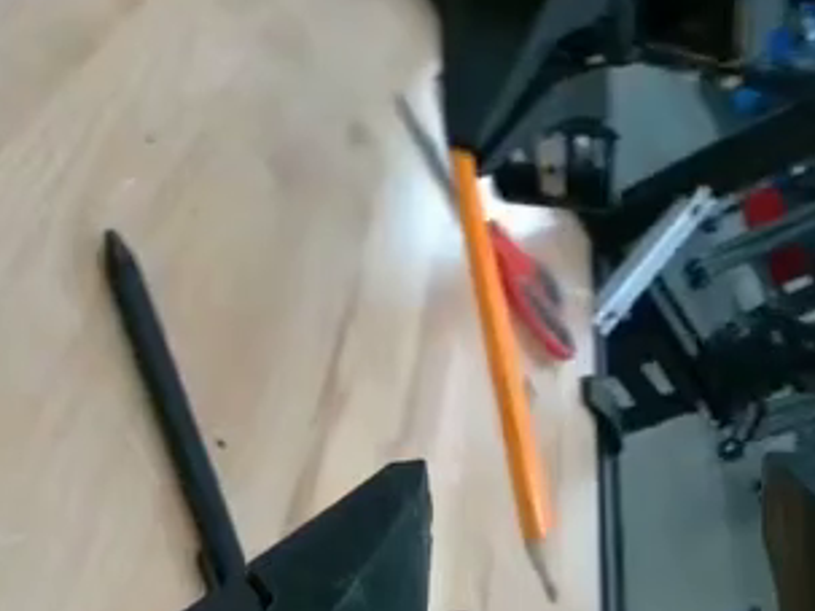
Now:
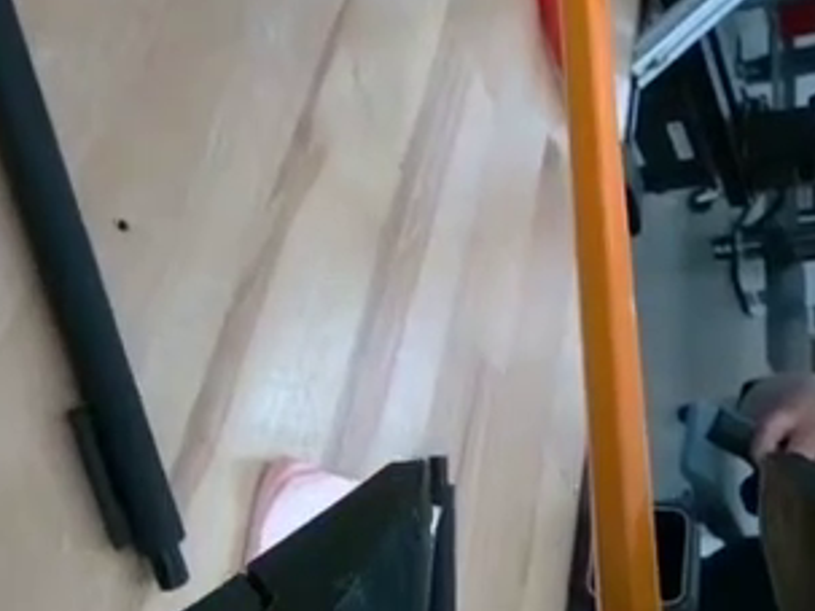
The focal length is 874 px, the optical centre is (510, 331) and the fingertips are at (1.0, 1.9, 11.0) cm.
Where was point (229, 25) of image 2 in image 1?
[276, 321]
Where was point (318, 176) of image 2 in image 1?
[344, 409]
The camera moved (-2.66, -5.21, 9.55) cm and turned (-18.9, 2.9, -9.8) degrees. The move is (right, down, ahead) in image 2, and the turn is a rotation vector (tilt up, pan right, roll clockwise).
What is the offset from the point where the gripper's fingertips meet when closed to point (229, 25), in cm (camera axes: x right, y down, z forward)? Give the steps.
In image 1: (276, 321)
Lens distortion: small
Without the rotation = (276, 321) rotated by (18.9, -2.9, 9.8) degrees = (241, -29)
Shift in y = -29 - 25 = -54 px
Pixels from centre = -29 - 331 = -360 px
Depth = (focal length · move down - pixels from centre · move ahead) / shift = (874 · (-5.21) - (-360) · 9.55) / (-54) = (-4553.54 - (-3438)) / (-54) = -1115.54 / (-54) = 20.7 cm
Right of the camera = (x - centre x) · depth / focal length = (229 - 510) · 20.7 / 874 = -6.7 cm
Down from the camera = (y - centre y) · depth / focal length = (25 - 331) · 20.7 / 874 = -7.2 cm
From the fingertips = (right, down, depth) - fingertips = (-6.7, -7.2, 20.7) - (1.0, 1.9, 11.0) = (-7.7, -9.1, 9.7) cm
Between the fingers? no
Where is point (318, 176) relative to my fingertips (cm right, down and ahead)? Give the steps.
In image 1: (344, 409)
Lens distortion: small
Without the rotation = (344, 409) rotated by (18.9, -2.9, 9.8) degrees = (306, 82)
Shift in y = 82 - 176 = -94 px
Pixels from centre = 82 - 331 = -249 px
Depth = (focal length · move down - pixels from centre · move ahead) / shift = (874 · (-5.21) - (-249) · 9.55) / (-94) = (-4553.54 - (-2377.95)) / (-94) = -2175.59 / (-94) = 23.1 cm
Right of the camera = (x - centre x) · depth / focal length = (318 - 510) · 23.1 / 874 = -5.1 cm
Down from the camera = (y - centre y) · depth / focal length = (176 - 331) · 23.1 / 874 = -4.1 cm
From the fingertips = (right, down, depth) - fingertips = (-5.1, -4.1, 23.1) - (1.0, 1.9, 11.0) = (-6.1, -6.0, 12.1) cm
Between the fingers? no
